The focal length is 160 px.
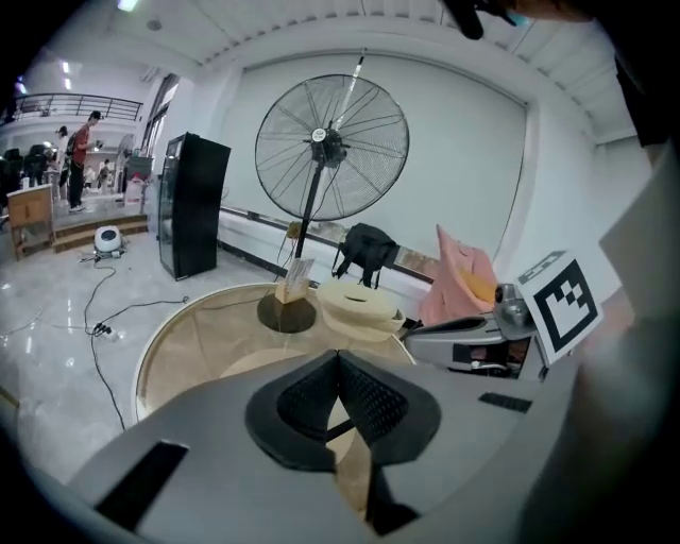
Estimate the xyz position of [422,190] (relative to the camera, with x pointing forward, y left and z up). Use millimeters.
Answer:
(1170, -705, 694)

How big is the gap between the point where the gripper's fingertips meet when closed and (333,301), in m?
0.276

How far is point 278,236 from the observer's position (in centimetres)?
145.6

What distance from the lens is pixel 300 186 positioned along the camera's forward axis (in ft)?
2.513

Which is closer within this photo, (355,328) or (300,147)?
(355,328)

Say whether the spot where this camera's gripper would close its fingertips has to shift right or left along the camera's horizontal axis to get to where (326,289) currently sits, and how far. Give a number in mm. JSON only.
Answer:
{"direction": "left", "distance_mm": 39}

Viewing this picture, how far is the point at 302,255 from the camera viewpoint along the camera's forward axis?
4.688 feet

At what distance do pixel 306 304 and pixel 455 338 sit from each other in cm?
42.4

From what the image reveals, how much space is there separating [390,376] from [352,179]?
82.2 centimetres

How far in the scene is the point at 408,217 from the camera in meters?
1.268

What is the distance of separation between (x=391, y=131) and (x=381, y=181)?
0.250 m

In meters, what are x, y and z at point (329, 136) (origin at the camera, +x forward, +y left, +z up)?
(0.635, 0.041, 0.660)

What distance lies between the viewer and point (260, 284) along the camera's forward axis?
1.649 ft

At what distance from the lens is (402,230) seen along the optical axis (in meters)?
1.313

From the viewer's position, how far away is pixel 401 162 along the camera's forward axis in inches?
24.09

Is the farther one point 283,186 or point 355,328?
point 283,186

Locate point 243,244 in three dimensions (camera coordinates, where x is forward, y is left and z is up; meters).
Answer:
(1.592, 1.031, 0.310)

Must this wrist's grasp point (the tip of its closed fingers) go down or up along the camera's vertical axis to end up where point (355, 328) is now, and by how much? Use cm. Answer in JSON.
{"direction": "down", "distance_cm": 8.6}

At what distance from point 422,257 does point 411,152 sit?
93.5cm

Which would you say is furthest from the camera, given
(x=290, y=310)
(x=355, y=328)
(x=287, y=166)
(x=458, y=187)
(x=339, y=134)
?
(x=458, y=187)

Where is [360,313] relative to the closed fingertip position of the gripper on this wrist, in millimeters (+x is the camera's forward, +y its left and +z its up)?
(256, -44, -42)

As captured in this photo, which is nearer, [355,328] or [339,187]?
[355,328]

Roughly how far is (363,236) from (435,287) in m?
0.648

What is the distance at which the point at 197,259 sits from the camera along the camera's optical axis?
107.1 cm

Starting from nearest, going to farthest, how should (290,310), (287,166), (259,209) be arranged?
1. (290,310)
2. (287,166)
3. (259,209)

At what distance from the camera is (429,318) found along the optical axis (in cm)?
87.6

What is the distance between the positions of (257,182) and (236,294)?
65.63 inches
